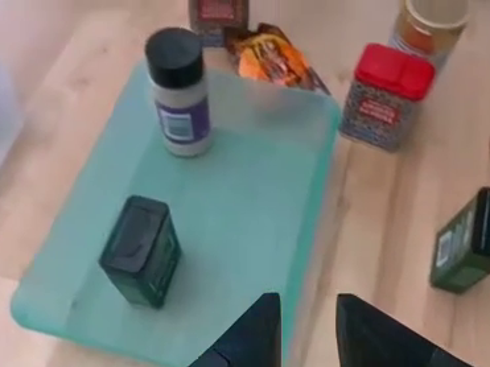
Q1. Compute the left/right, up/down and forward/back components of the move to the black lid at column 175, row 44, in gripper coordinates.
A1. 3.1 inches to the left, 3.4 inches up and 10.2 inches forward

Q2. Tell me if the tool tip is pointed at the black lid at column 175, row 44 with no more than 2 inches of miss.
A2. No

